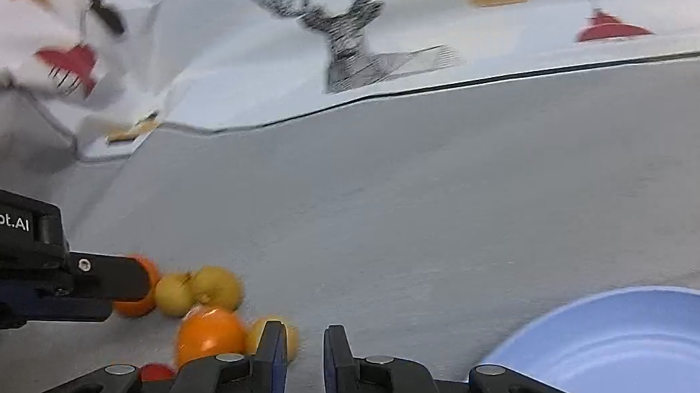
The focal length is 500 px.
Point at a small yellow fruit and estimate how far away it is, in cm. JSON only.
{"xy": [214, 288], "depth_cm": 27.6}
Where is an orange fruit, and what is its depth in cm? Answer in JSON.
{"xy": [214, 330], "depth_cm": 24.7}
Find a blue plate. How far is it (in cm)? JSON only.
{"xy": [688, 363], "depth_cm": 17.4}
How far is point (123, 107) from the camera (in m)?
0.517
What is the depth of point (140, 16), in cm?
49.4
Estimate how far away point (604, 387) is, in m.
0.184
